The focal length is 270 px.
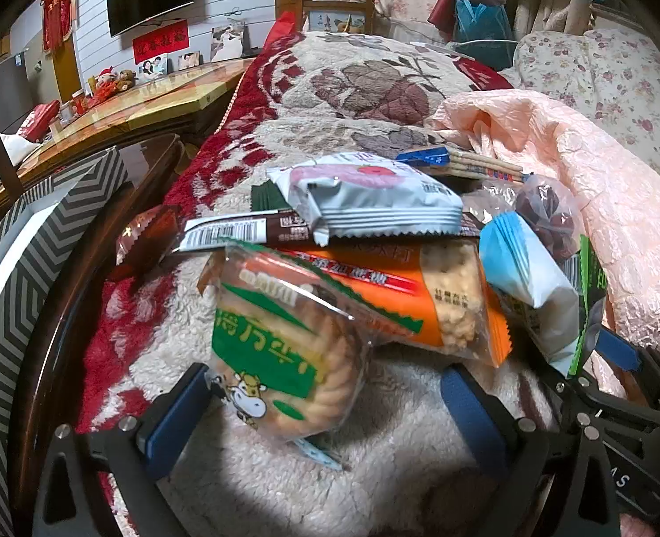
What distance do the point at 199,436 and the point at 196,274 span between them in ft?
0.262

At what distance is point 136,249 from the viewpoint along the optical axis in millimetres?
117

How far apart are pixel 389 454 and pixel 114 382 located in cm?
13.5

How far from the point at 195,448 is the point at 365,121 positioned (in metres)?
0.326

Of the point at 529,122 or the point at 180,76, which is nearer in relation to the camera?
the point at 529,122

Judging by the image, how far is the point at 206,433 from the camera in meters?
0.085

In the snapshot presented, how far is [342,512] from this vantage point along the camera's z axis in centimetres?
6.7

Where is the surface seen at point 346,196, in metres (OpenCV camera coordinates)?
(0.005, -0.022, 0.079)

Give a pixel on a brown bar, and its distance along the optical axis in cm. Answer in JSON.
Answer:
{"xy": [247, 235], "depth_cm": 9.5}

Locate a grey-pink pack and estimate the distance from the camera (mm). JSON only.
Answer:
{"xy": [370, 199], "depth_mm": 81}

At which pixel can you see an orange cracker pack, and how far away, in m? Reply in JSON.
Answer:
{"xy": [424, 292], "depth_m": 0.085}

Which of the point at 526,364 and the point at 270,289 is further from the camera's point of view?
the point at 526,364

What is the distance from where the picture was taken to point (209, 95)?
0.394 meters

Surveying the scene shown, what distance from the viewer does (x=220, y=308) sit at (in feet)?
0.257

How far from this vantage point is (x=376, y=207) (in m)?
0.081

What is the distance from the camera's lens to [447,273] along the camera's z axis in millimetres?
96

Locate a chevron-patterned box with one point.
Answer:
(25, 257)

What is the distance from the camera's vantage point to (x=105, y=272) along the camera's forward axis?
0.140m

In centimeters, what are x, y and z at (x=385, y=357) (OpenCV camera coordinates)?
(2.4, 3.7, 10.8)

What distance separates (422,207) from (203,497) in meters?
0.133

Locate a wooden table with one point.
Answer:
[123,102]

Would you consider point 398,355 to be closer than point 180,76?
Yes

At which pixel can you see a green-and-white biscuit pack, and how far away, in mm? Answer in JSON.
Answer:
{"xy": [286, 350], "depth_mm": 73}
